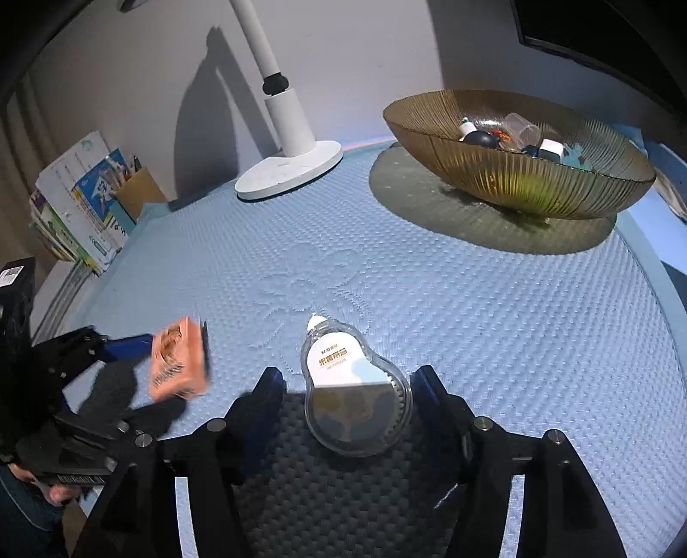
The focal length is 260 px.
**Question:** Could you check if the round grey-green mat seen at (x=451, y=215) is closer to the camera than 0.092 m?
A. Yes B. No
**Answer:** B

**Question:** How far do you reckon the surface at (x=277, y=389) is from the blue quilted worktop seen at (x=472, y=301)?
A. 0.11 m B. 0.41 m C. 0.22 m
**Answer:** A

**Question:** Can you estimate how far the round grey-green mat seen at (x=451, y=215) is from the cardboard holder seen at (x=141, y=193)?
A. 1.28 m B. 0.59 m
**Answer:** B

